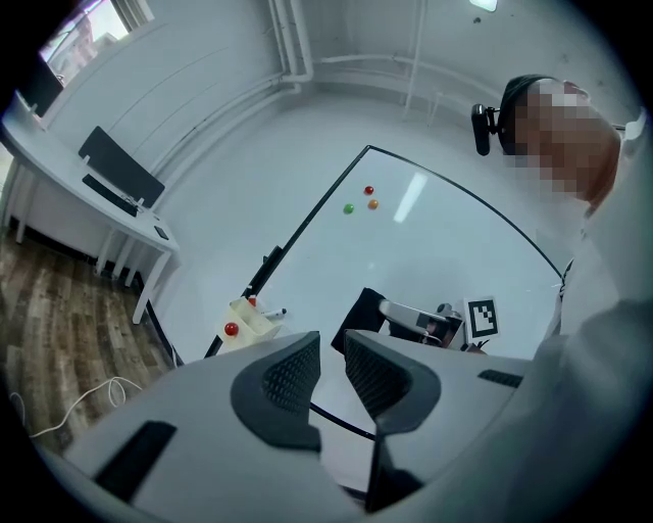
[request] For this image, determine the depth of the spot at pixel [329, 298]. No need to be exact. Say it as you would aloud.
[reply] forty centimetres
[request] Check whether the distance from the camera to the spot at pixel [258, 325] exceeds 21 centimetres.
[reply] yes
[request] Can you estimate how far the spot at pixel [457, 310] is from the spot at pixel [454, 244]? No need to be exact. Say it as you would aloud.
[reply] thirty-two centimetres
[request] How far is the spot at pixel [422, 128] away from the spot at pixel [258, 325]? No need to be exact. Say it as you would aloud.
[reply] one hundred twenty centimetres
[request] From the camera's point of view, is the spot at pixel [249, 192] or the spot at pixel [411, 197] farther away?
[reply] the spot at pixel [249, 192]
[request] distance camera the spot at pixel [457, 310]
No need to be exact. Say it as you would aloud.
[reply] nineteen centimetres
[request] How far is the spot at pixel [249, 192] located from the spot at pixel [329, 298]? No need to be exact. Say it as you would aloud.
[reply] fifty-three centimetres
